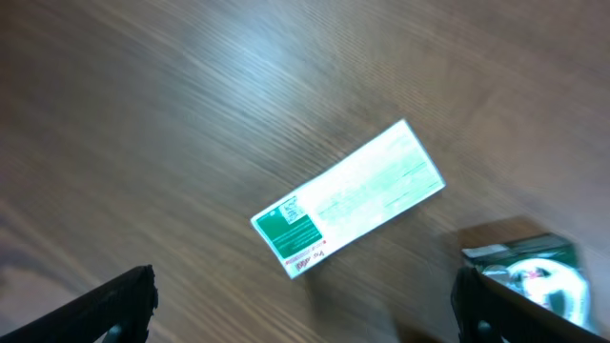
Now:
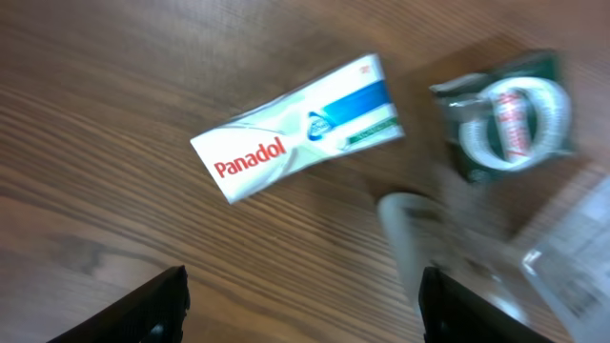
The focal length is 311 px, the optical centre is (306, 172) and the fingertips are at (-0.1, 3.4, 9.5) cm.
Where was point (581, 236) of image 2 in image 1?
out of view
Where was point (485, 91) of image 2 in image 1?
[513, 266]
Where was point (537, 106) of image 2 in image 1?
[561, 288]
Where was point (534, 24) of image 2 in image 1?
[549, 212]
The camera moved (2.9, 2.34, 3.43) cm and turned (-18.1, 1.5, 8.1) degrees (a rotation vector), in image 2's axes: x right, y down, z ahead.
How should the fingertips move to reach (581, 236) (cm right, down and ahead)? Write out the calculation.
Same point in image 1: out of view, so can't triangulate
Depth ≈ 22.0 cm
Right of the camera ≈ 19.8 cm
Down from the camera ≈ 4.6 cm
Offset = (right, down, depth) − fingertips = (19.8, 4.6, 22.0) − (-0.1, 3.4, 9.5) = (19.9, 1.2, 12.5) cm
Between the fingers? no
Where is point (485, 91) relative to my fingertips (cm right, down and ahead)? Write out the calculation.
Same point in image 1: (513, 266)
Lens distortion: small
Corrected for the turn = (513, 266) rotated by (18.1, -1.5, -8.1) degrees = (500, 137)
Shift in y = 137 − 91 = 46 px
Pixels from centre = 137 − 172 = -35 px
Depth = (focal length × move down − pixels from centre × move ahead) / shift = (311 × 2.34 − (-35) × 3.43) / 46 = (727.74 − (-120.05)) / 46 = 847.79 / 46 = 18.4 cm
Right of the camera = (x − centre x) × depth / focal length = (485 − 306) × 18.4 / 311 = 10.6 cm
Down from the camera = (y − centre y) × depth / focal length = (91 − 172) × 18.4 / 311 = -4.8 cm
Offset = (right, down, depth) − fingertips = (10.6, -4.8, 18.4) − (-0.1, 3.4, 9.5) = (10.7, -8.2, 8.9) cm
Between the fingers? no
